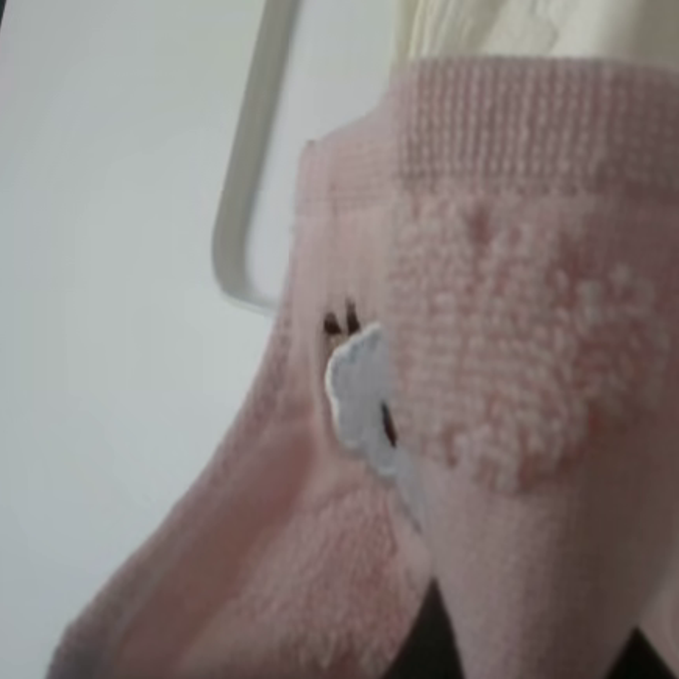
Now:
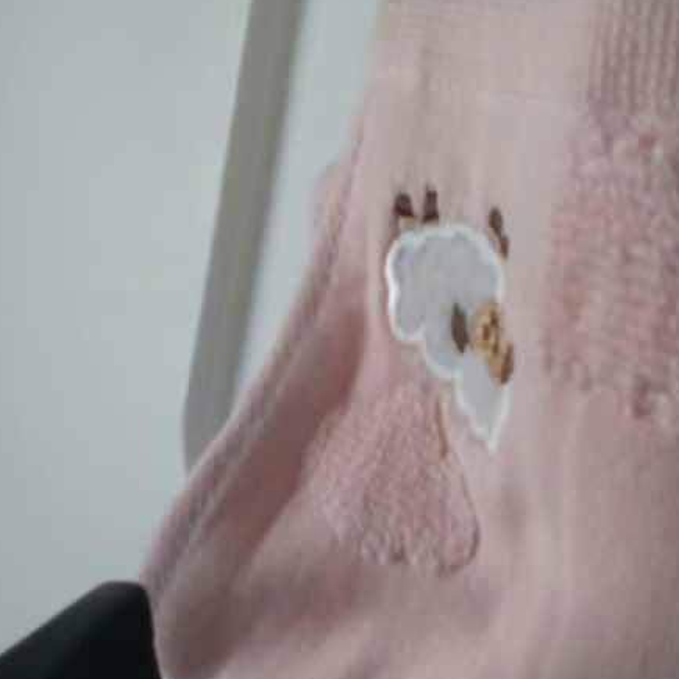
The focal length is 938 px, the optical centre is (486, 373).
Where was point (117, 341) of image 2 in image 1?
[182, 167]
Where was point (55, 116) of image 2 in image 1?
[144, 30]
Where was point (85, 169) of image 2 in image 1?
[166, 54]
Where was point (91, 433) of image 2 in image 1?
[152, 249]
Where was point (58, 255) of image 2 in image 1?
[137, 126]
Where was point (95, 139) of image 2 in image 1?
[177, 31]
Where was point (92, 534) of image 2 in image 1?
[146, 329]
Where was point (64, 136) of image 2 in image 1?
[151, 40]
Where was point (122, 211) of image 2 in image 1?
[195, 71]
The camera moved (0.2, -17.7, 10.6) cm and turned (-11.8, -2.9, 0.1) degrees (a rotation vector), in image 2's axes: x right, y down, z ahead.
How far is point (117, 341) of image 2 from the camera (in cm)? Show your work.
In image 1: (182, 167)
Lens distortion: small
Corrected for the turn = (182, 167) rotated by (11.8, 2.9, -0.1) degrees = (214, -43)
Shift in y = -43 - 341 = -384 px
Pixels from centre = -43 - 373 = -416 px
Depth = (focal length * move down - pixels from centre * move ahead) / shift = (938 * (-17.7) - (-416) * 10.6) / (-384) = (-16602.6 - (-4409.6)) / (-384) = -12193 / (-384) = 31.8 cm
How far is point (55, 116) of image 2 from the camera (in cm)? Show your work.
In image 1: (144, 30)
Lens distortion: small
Corrected for the turn = (144, 30) rotated by (11.8, 2.9, -0.1) degrees = (164, -201)
Shift in y = -201 - 116 = -317 px
Pixels from centre = -201 - 373 = -574 px
Depth = (focal length * move down - pixels from centre * move ahead) / shift = (938 * (-17.7) - (-574) * 10.6) / (-317) = (-16602.6 - (-6084.4)) / (-317) = -10518.2 / (-317) = 33.2 cm
